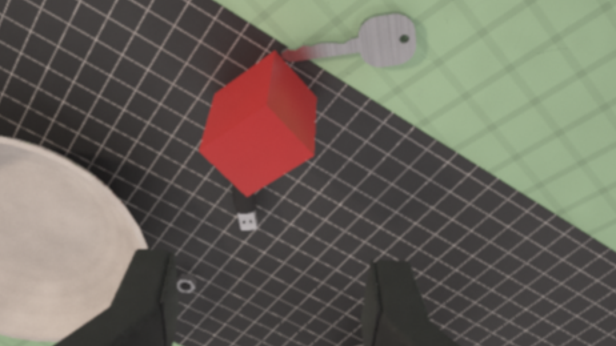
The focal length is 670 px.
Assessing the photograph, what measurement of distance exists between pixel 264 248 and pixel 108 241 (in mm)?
82

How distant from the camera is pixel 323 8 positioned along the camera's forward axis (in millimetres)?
276

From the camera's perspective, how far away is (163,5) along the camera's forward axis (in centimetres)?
27.6

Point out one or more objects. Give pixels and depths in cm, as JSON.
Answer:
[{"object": "plug", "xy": [246, 209], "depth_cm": 32.6}, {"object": "key", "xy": [370, 41], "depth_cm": 28.0}, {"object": "nut", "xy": [188, 285], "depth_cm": 37.4}, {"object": "bowl", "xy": [2, 233], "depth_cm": 35.1}, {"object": "block", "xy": [260, 125], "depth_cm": 25.7}]

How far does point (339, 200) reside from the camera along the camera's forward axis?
0.335m

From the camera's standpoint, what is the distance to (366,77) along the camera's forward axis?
0.967 feet

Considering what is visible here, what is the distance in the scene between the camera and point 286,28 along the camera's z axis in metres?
0.282

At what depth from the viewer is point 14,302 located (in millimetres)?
368

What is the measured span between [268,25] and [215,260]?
0.141m

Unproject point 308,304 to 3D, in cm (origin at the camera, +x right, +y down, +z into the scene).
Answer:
(0.0, 7.4, 38.2)

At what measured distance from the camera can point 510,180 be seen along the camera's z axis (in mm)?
326

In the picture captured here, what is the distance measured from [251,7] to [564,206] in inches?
7.08

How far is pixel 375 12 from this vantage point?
27.7 cm

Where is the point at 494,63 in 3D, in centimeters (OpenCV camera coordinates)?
(7.8, -4.6, 28.9)
